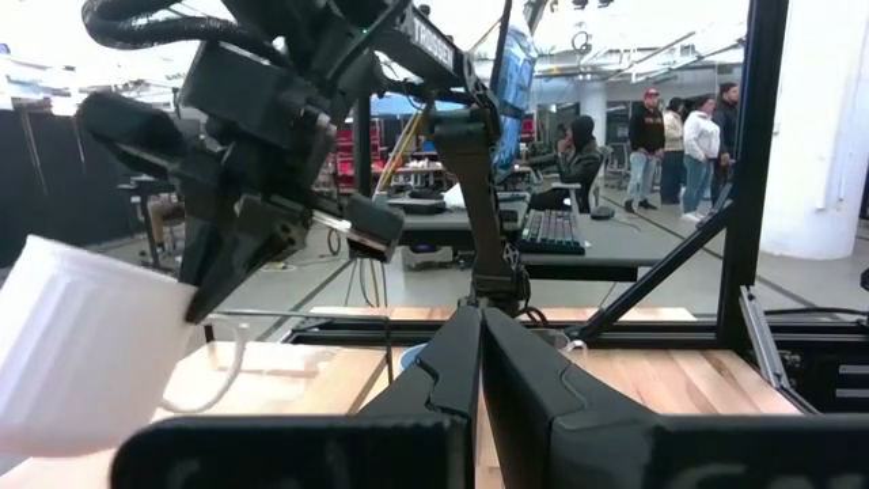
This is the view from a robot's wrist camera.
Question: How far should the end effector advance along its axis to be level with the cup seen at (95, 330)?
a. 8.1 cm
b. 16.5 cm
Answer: a

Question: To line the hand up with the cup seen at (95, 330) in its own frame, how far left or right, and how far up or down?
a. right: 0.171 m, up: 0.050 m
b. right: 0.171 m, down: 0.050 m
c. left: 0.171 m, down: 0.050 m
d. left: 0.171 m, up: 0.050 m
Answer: c

